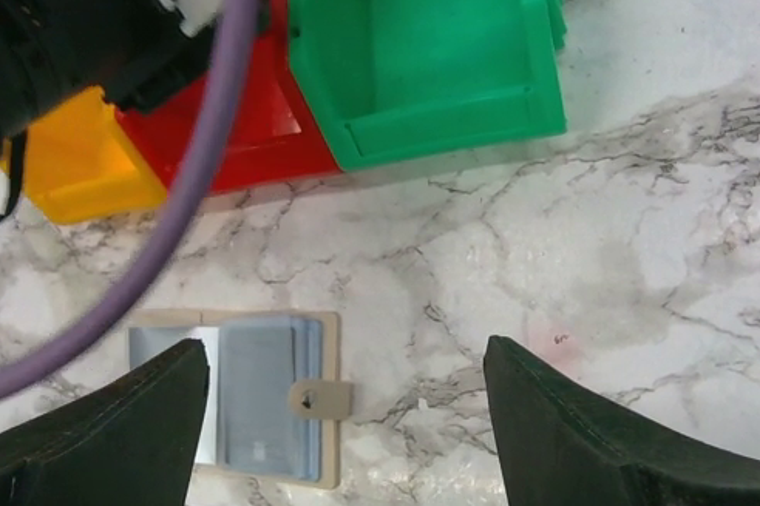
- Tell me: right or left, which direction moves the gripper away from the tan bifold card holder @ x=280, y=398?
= right
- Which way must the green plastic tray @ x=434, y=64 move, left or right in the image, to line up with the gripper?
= left
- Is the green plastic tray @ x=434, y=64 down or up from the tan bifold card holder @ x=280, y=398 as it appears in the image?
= up
